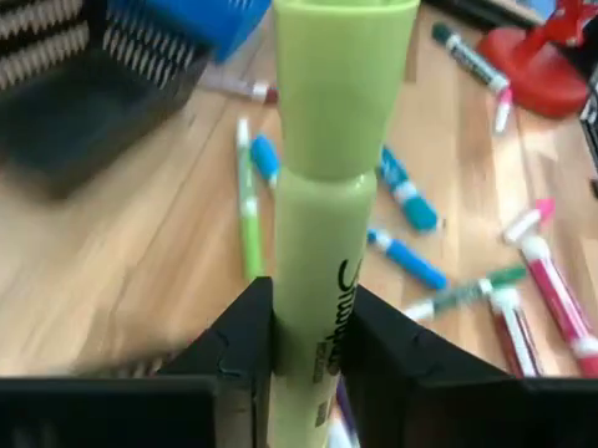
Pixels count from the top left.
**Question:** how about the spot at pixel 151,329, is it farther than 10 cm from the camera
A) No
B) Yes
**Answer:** B) Yes

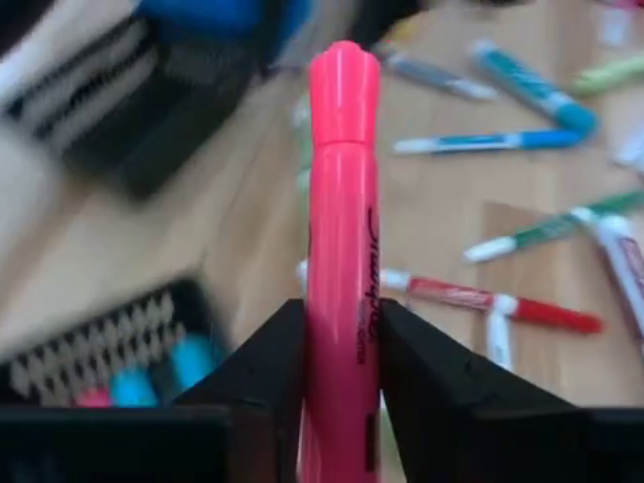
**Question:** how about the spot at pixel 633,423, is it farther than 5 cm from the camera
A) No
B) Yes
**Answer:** A) No

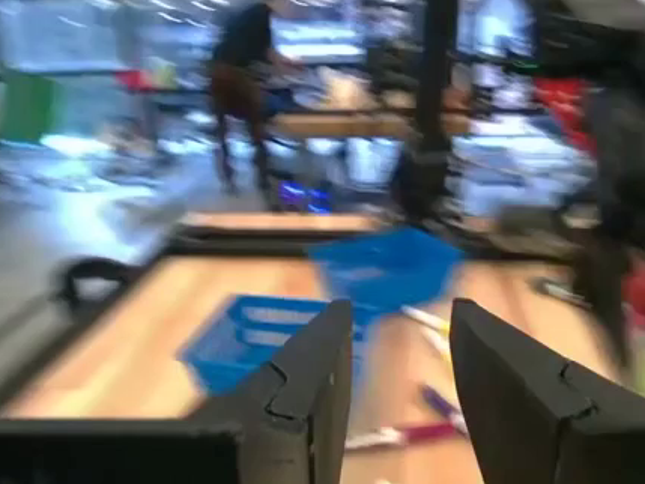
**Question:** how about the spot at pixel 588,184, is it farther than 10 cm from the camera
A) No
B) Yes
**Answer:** B) Yes

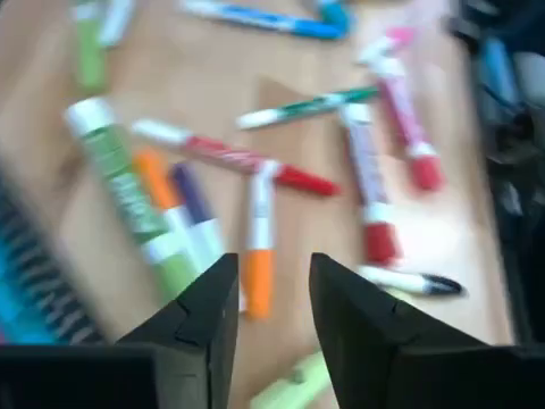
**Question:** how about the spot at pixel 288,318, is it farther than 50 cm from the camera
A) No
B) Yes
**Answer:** A) No

